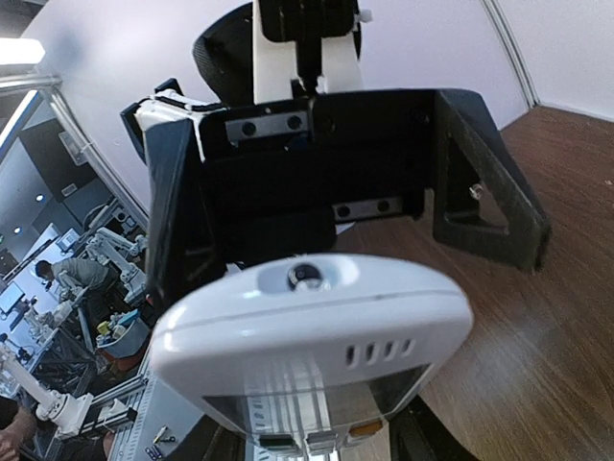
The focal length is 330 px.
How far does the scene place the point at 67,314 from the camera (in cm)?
266.2

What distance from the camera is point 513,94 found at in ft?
2.342

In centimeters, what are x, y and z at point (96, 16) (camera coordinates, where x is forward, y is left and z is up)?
(51.8, 49.1, 48.3)

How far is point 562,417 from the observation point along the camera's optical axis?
0.668ft

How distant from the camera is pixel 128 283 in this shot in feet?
4.100

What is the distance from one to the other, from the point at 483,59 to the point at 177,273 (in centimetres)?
87.4

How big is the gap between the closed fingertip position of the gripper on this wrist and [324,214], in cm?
7.6

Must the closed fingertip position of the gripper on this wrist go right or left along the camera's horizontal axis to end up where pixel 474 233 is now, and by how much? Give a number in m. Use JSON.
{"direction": "right", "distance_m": 0.053}

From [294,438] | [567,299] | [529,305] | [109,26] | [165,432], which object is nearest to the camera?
[294,438]

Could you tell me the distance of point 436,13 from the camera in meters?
0.617

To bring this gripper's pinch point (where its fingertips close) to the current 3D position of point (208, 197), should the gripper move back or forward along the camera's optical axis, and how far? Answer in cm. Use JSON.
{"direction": "forward", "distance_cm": 3.8}

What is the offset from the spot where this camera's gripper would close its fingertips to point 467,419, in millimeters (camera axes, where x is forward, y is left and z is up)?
(176, -159, -141)

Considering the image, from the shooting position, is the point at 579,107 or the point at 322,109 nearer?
the point at 322,109

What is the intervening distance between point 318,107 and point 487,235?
0.075 m

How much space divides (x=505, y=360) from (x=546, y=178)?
0.344 m

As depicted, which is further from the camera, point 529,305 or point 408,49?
point 408,49

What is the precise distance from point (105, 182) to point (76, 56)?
0.326 meters

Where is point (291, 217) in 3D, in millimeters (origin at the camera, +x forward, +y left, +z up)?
(136, 9, 5)

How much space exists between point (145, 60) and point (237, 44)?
58.5 centimetres

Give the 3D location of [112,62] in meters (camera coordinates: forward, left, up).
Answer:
(0.575, 0.450, 0.374)

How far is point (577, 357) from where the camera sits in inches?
9.28

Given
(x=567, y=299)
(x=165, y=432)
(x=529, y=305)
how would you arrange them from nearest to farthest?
(x=567, y=299) < (x=529, y=305) < (x=165, y=432)

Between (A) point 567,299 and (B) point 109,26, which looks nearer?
(A) point 567,299

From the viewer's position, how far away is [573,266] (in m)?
0.314

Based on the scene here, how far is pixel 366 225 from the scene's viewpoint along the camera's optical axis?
2.321 ft

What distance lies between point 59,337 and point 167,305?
359.4 cm

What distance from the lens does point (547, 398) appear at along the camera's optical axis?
0.229 meters
